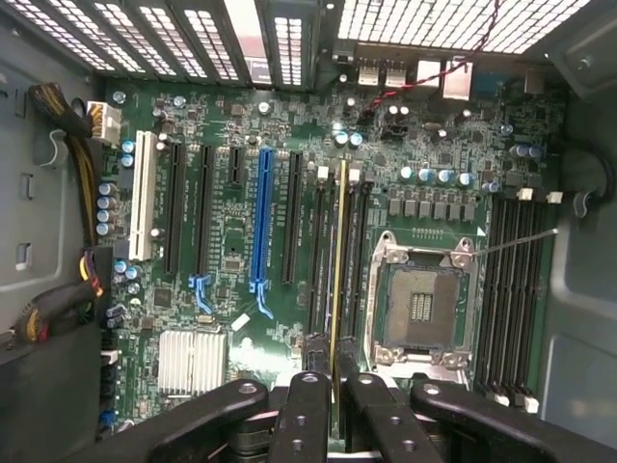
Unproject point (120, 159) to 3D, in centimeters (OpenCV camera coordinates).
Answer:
(-13.1, -5.3, 26.4)

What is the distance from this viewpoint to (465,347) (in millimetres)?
271

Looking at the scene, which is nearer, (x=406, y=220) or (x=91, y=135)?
(x=91, y=135)

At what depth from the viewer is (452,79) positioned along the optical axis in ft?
0.776

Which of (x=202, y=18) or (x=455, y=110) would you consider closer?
(x=202, y=18)

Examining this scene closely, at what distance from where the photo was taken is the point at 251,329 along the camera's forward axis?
0.270m

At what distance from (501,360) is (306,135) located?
8.42 inches

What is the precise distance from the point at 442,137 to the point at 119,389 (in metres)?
0.290

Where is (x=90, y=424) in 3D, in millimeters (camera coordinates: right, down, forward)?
(-140, 121, 241)

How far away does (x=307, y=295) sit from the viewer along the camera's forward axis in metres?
0.268

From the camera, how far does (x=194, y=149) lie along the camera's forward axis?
26.5cm

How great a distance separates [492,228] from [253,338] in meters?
0.187

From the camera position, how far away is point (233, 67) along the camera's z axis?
23.0 cm

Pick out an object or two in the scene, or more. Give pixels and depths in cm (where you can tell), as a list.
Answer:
- socket [421,307]: 26.9 cm
- finned silver metal heatsink [193,362]: 26.0 cm
- motherboard [231,241]: 26.8 cm
- ram [337,251]

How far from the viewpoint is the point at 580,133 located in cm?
25.4

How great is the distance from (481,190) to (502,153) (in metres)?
0.030

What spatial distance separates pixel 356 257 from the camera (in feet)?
0.874

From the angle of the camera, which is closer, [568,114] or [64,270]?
[64,270]
